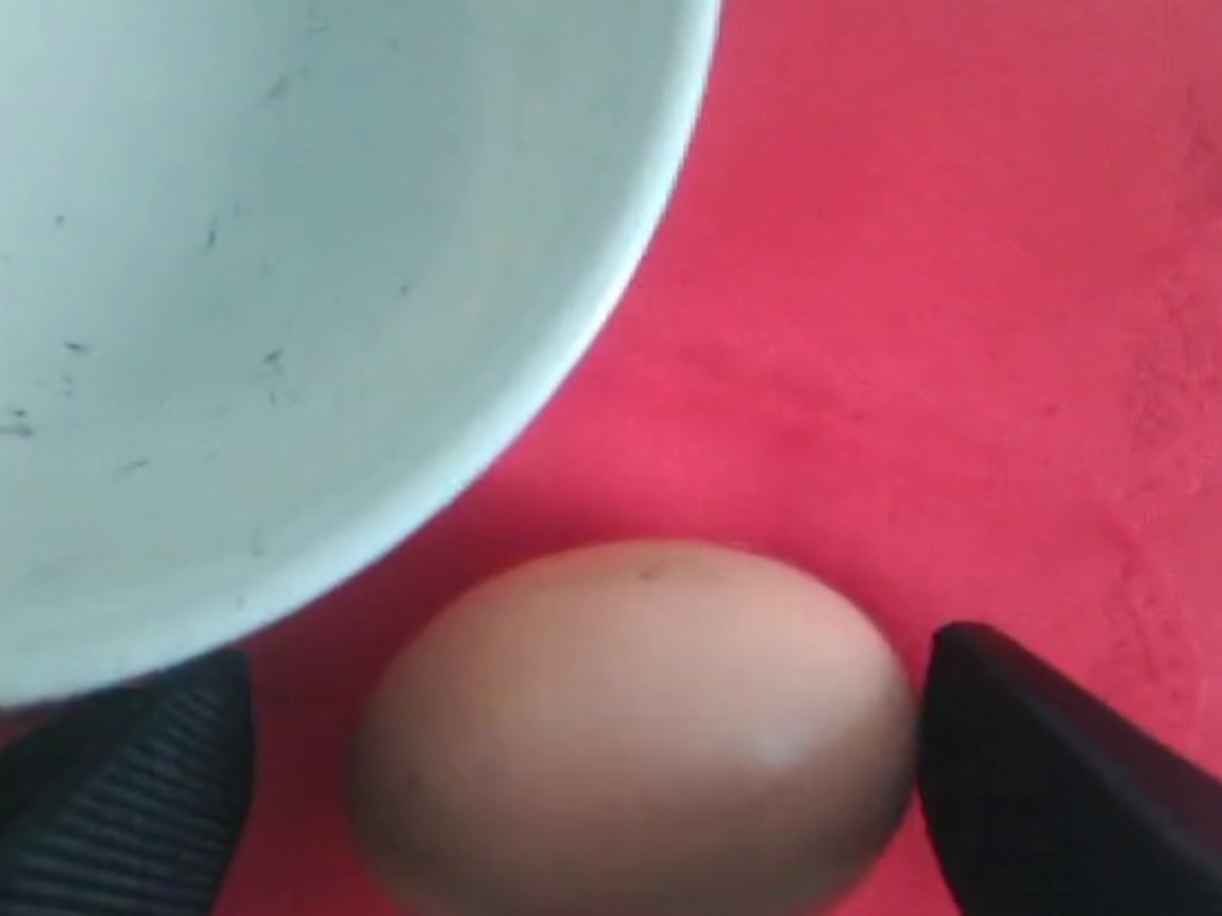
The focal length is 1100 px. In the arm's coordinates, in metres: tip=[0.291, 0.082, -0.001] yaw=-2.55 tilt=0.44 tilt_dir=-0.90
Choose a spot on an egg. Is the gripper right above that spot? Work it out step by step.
Egg: pixel (633, 760)
Going straight down, the gripper lands at: (597, 704)
Offset right in the picture ≈ 0.004 m
Offset up in the picture ≈ 0.000 m
Picture right, in the arm's axes = (cos(yaw), sin(yaw)) = (cos(-2.55), sin(-2.55)) = (-0.830, -0.558)
Picture up, in the arm's axes = (-sin(yaw), cos(yaw)) = (0.558, -0.830)
Move = offset right × picture right + offset up × picture up = 0.004 × (-0.830, -0.558) + 0.000 × (0.558, -0.830) = (-0.003, -0.002) m
Target = tip + move = (0.291, 0.082) + (-0.003, -0.002) = (0.288, 0.080) m
Length of the move = √((-0.003)² + (-0.002)²) = 0.004 m
Lined up (within 0.02 m)? 0.004 < 0.02, so yes
